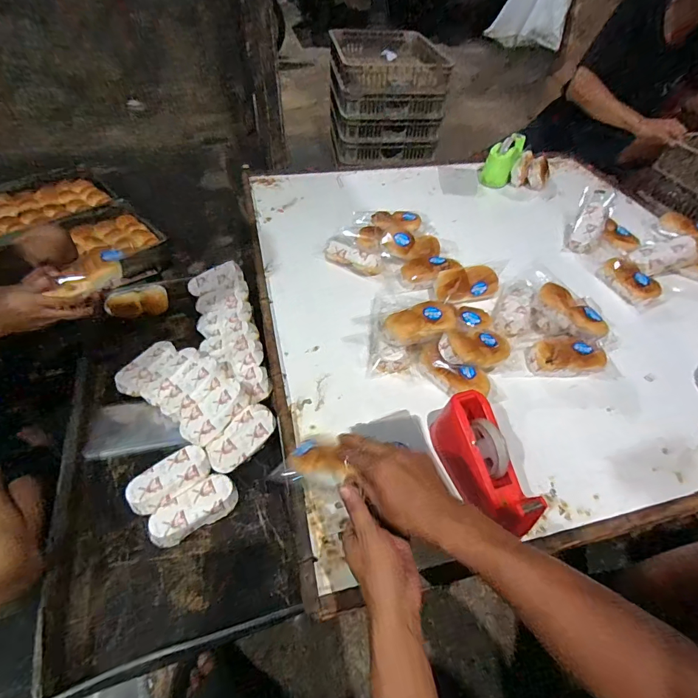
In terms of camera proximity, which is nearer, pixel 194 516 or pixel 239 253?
pixel 194 516

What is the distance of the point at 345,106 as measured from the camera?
147.1cm

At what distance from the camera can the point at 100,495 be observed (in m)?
0.727

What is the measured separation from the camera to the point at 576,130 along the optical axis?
148.7 cm

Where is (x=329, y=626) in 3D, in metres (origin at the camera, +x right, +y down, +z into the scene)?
(-0.035, 0.492, 0.699)

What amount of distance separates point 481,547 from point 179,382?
0.627m

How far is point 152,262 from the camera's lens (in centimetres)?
126.4

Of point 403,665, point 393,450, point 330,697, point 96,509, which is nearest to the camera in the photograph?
point 403,665

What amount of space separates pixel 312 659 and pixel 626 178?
5.379ft

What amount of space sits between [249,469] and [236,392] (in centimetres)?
14.6

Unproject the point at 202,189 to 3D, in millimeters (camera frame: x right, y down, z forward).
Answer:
(-689, -749, 1851)

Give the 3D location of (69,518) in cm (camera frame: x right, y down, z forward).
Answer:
(-47.2, 28.5, 66.5)

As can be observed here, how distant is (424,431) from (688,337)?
677 millimetres

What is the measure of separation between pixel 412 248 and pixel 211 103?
1687 mm

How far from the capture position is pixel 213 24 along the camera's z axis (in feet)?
5.884

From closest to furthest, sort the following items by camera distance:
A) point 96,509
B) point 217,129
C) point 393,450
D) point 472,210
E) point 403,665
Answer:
1. point 403,665
2. point 393,450
3. point 96,509
4. point 472,210
5. point 217,129

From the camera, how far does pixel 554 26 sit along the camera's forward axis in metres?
2.051

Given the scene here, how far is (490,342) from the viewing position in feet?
2.313

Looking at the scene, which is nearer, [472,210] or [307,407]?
[307,407]

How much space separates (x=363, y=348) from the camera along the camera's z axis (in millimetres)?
772

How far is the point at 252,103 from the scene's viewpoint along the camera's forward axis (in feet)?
6.575

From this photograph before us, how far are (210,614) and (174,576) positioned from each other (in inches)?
3.23

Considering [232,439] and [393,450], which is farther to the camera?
[232,439]
